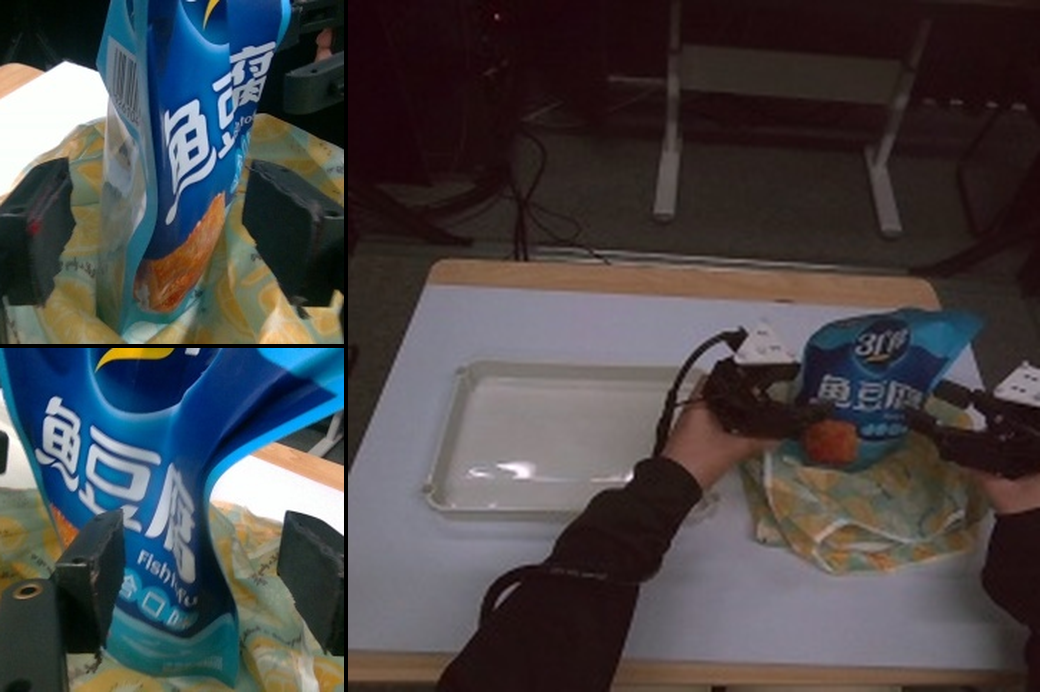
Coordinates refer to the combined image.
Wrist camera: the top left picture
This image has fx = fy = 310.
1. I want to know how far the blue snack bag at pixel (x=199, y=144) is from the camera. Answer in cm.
12.7 cm
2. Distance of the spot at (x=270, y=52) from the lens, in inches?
6.8 in
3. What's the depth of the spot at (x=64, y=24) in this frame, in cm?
131.4 cm
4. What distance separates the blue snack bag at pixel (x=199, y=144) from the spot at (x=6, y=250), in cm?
8.3 cm
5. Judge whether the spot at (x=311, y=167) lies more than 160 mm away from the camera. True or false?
true
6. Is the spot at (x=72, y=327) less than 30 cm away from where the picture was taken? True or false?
true
